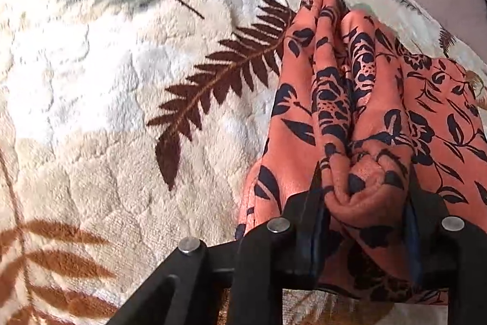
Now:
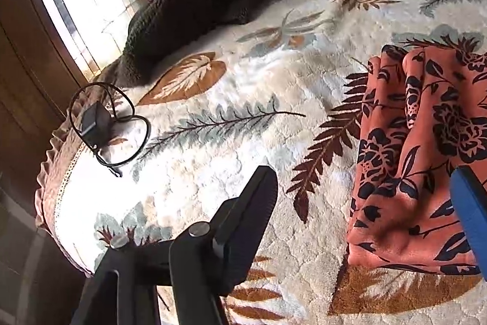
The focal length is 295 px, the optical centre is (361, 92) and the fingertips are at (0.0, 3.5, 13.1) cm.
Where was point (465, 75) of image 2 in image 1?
[402, 64]
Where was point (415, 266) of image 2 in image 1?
[339, 286]
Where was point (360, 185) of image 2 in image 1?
[279, 147]
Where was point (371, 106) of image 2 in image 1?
[303, 45]
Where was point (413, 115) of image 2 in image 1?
[371, 76]
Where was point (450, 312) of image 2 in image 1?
out of view
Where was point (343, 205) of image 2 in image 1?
[233, 174]
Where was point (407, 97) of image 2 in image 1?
[355, 54]
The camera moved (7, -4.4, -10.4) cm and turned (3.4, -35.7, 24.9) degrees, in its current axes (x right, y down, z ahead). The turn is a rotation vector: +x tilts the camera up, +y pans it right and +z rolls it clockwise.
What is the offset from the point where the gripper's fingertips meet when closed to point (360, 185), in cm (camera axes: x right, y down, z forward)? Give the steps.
In image 1: (279, 147)
Lens distortion: small
Corrected for the turn = (279, 147) rotated by (-3.4, 35.7, -24.9) degrees = (502, 158)
Disparity in x = 502 − 360 = 142 px
Pixels from centre = 502 − 361 = 141 px
Depth = (focal length × move right − pixels from centre × move ahead) / disparity = (295 × 7 − 141 × (-10.4)) / 142 = (2065 − (-1466.4)) / 142 = 3531.4 / 142 = 24.9 cm
Right of the camera ≈ -0.1 cm
Down from the camera ≈ 8.0 cm
Offset = (right, down, depth) − fingertips = (-0.1, 8.0, 24.9) − (0.0, 3.5, 13.1) = (-0.1, 4.5, 11.8) cm
Would the fingertips close on that exact spot? no
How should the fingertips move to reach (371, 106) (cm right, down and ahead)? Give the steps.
In image 1: (303, 45)
Lens distortion: small
Corrected for the turn = (303, 45) rotated by (-3.4, 35.7, -24.9) degrees = (477, 49)
Disparity in x = 477 − 371 = 106 px
Pixels from centre = 477 − 361 = 116 px
Depth = (focal length × move right − pixels from centre × move ahead) / disparity = (295 × 7 − 116 × (-10.4)) / 106 = (2065 − (-1206.4)) / 106 = 3271.4 / 106 = 30.9 cm
Right of the camera = (x − centre x) × depth / focal length = (371 − 361) × 30.9 / 295 = 1.0 cm
Down from the camera = (y − centre y) × depth / focal length = (106 − 92) × 30.9 / 295 = 1.5 cm
Offset = (right, down, depth) − fingertips = (1.0, 1.5, 30.9) − (0.0, 3.5, 13.1) = (1.0, -2.0, 17.8) cm
Would the fingertips close on that exact spot? no
